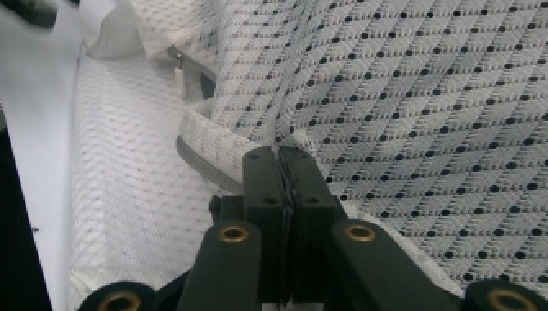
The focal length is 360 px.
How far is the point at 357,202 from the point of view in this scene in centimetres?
15.6

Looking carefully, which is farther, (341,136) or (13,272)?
(13,272)

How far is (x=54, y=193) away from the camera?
0.19 m

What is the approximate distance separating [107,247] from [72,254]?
0.02 m

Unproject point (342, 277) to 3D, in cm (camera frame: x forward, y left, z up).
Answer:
(6.5, -1.2, -2.2)

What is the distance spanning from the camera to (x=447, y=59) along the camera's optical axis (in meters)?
0.16

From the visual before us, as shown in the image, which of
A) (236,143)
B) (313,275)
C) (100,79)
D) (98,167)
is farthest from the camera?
(100,79)

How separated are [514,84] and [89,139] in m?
0.22

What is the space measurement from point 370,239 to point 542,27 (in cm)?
14.0

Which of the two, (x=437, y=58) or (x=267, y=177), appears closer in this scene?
(x=267, y=177)

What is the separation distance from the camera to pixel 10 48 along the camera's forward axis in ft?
0.86

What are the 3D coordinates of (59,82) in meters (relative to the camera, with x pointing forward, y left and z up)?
(0.243, 0.154, 0.052)

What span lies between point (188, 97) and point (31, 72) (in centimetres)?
11.9

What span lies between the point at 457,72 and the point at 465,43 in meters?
0.01

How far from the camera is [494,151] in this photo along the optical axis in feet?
0.49

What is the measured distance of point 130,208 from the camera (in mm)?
187

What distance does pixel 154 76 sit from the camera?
25.6cm

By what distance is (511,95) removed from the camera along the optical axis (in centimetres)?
15.1

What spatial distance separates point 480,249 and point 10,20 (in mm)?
366

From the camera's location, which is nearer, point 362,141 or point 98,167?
point 362,141

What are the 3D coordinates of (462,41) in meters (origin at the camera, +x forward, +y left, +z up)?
(0.156, -0.079, 0.048)

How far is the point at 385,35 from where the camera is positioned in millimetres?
159

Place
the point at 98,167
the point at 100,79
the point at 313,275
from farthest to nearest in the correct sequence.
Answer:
1. the point at 100,79
2. the point at 98,167
3. the point at 313,275
